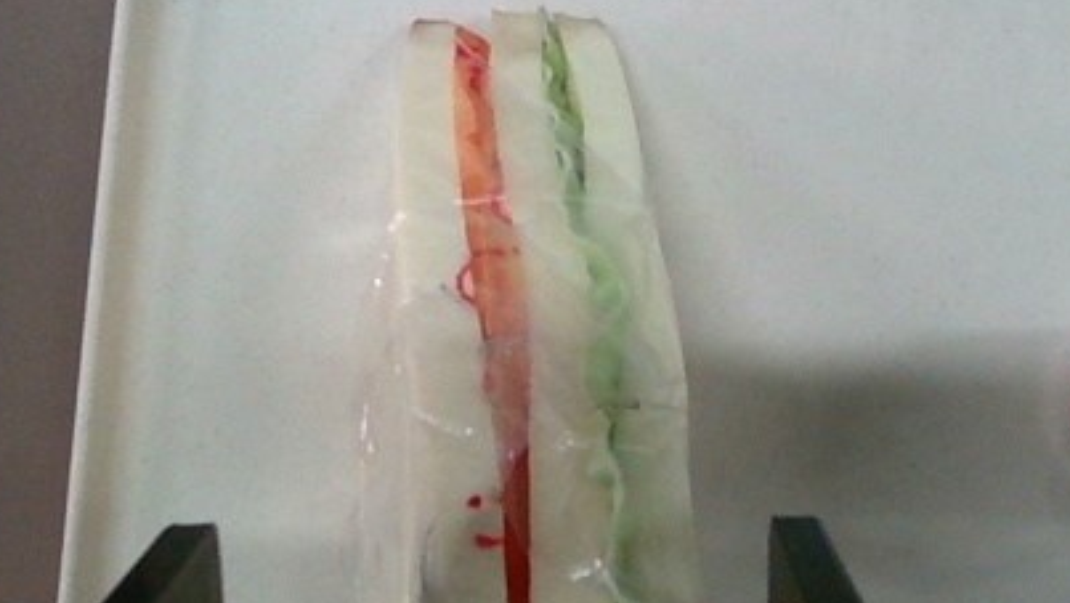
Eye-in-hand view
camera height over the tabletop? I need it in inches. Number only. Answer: 9.7
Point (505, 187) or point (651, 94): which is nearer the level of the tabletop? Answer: point (651, 94)
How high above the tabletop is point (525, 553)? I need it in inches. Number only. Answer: 4.0
